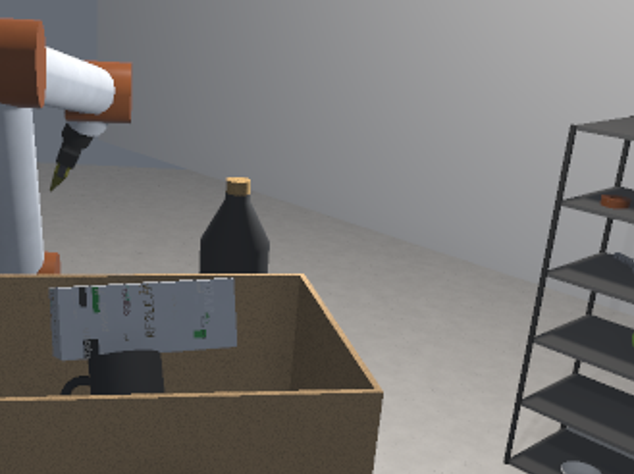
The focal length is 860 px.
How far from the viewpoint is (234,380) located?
1.040 metres

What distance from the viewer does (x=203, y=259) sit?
3.509ft

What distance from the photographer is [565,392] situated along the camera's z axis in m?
2.372

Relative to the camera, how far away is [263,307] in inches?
40.15

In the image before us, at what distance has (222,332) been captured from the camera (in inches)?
35.97

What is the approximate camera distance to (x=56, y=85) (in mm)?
1138

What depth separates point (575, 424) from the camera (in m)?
2.197
